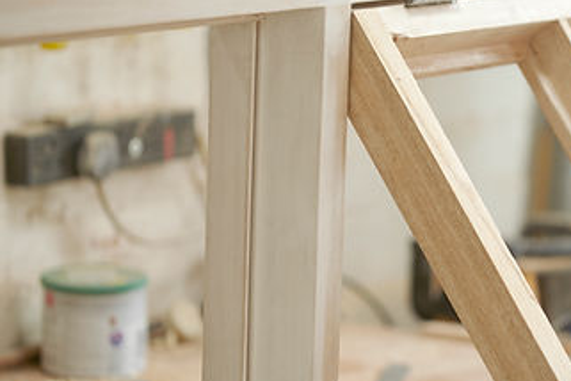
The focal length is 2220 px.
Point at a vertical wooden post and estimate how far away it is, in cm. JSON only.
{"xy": [228, 253], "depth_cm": 246.5}
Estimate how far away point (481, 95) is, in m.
4.423
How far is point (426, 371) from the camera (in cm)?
335.0
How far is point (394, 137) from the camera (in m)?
2.394
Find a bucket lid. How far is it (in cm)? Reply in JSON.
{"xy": [93, 278], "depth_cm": 340.6}
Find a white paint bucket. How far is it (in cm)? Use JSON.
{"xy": [95, 321], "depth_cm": 337.2}
